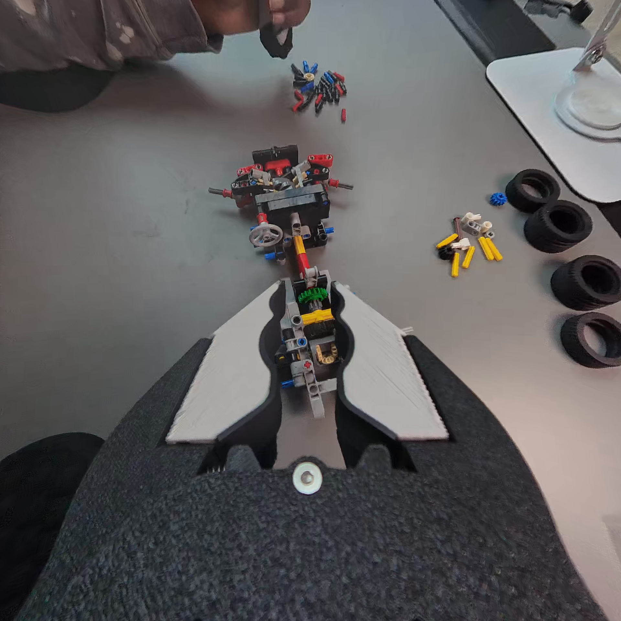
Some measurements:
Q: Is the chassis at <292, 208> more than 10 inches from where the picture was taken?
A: nope
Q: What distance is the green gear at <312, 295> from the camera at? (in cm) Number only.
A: 17.7
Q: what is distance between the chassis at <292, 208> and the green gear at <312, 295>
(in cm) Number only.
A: 6.6
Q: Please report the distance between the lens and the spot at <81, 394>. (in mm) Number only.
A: 189
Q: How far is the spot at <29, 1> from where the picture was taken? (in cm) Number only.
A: 22.7
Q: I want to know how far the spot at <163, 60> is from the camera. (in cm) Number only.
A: 29.3
